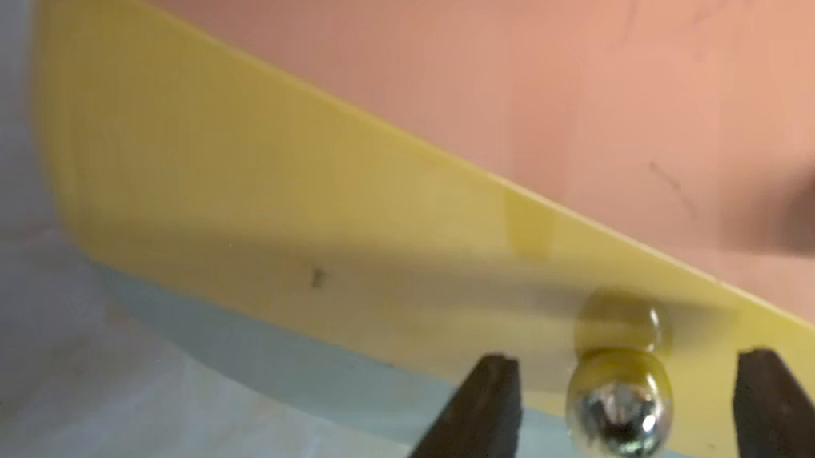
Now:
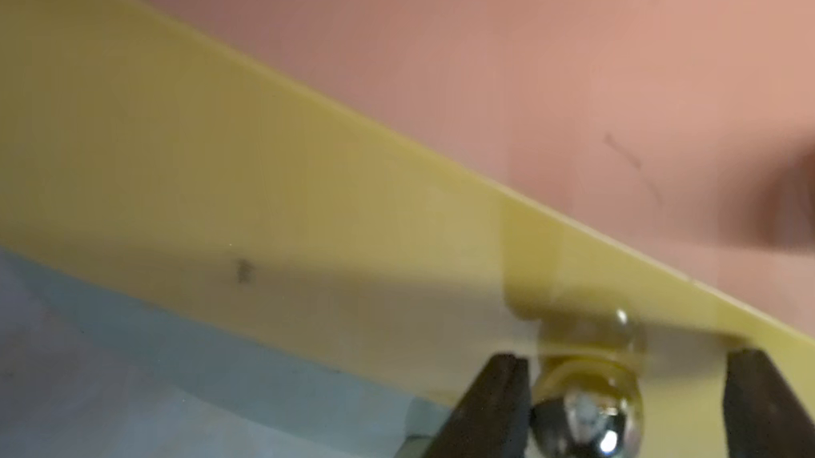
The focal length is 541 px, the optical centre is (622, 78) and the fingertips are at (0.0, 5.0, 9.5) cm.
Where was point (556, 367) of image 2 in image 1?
[593, 359]
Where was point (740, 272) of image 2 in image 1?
[762, 274]
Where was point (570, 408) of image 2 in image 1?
[608, 395]
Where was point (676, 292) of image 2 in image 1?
[703, 291]
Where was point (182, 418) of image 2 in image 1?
[235, 409]
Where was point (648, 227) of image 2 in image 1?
[681, 237]
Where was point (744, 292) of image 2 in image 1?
[765, 291]
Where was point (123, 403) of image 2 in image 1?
[183, 396]
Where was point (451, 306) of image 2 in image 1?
[496, 305]
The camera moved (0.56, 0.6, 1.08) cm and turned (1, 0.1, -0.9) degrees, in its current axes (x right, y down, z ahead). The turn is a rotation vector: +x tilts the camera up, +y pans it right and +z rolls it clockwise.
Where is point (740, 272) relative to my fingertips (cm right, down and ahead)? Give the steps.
Same point in image 1: (762, 274)
Lens distortion: small
With the camera's turn undone = (762, 274) rotated by (-1, -0.1, 0.9) degrees = (759, 287)
Disparity in x = 759 - 740 = 19 px
Pixels from centre = 759 - 622 = 137 px
Depth = (focal length * move right - pixels from centre * move ahead) / disparity = (541 * 0.56 - 137 * 1.08) / 19 = (302.96 - 147.96) / 19 = 155 / 19 = 8.2 cm
Right of the camera ~ 1.8 cm
Down from the camera ~ 2.7 cm
Offset = (right, down, depth) - fingertips = (1.8, 2.7, 8.2) - (0.0, 5.0, 9.5) = (1.8, -2.3, -1.3) cm
Between the fingers? no
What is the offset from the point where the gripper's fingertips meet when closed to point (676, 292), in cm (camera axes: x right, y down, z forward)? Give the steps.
Same point in image 1: (703, 291)
Lens distortion: small
With the camera's turn undone = (703, 291) rotated by (-1, -0.1, 0.9) degrees = (699, 303)
Disparity in x = 699 - 676 = 23 px
Pixels from centre = 699 - 622 = 77 px
Depth = (focal length * move right - pixels from centre * move ahead) / disparity = (541 * 0.56 - 77 * 1.08) / 23 = (302.96 - 83.16) / 23 = 219.8 / 23 = 9.6 cm
Right of the camera ~ 1.0 cm
Down from the camera ~ 3.5 cm
Offset = (right, down, depth) - fingertips = (1.0, 3.5, 9.6) - (0.0, 5.0, 9.5) = (1.0, -1.5, 0.1) cm
Between the fingers? maybe
